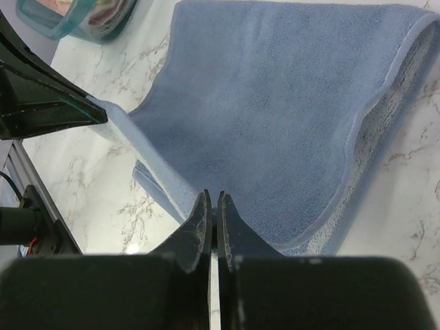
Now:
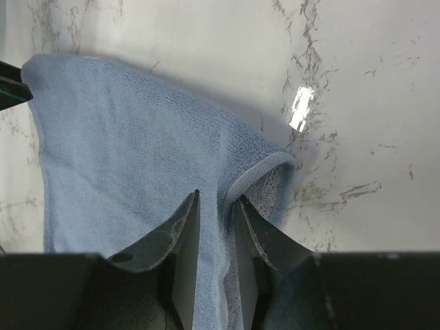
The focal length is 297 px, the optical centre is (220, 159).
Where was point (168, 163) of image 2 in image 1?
[298, 79]
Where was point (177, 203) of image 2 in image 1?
[300, 110]
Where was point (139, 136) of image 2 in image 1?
[272, 62]
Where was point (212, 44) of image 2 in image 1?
out of view
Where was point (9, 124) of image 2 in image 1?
[118, 85]
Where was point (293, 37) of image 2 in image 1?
out of view
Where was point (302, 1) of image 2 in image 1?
out of view
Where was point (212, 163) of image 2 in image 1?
[348, 66]
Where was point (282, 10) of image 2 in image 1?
out of view
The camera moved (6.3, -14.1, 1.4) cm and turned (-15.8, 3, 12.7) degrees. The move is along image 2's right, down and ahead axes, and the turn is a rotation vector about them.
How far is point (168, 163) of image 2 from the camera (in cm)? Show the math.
Same point in image 1: (298, 79)
Lens distortion: small
With the camera's turn undone = (298, 79) rotated by (15.8, -3, -12.7) degrees = (259, -33)
Disparity in y = -33 - 163 = -196 px
Pixels from centre = -33 - 159 = -192 px
Depth = (focal length * move down - pixels from centre * move ahead) / disparity = (297 * (-14.1) - (-192) * 1.4) / (-196) = (-4187.7 - (-268.8)) / (-196) = -3918.9 / (-196) = 20.0 cm
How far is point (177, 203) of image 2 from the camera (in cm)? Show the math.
Same point in image 1: (300, 110)
Lens distortion: small
With the camera's turn undone = (300, 110) rotated by (15.8, -3, -12.7) degrees = (267, 4)
Disparity in y = 4 - 203 = -199 px
Pixels from centre = 4 - 159 = -155 px
Depth = (focal length * move down - pixels from centre * move ahead) / disparity = (297 * (-14.1) - (-155) * 1.4) / (-199) = (-4187.7 - (-217)) / (-199) = -3970.7 / (-199) = 20.0 cm
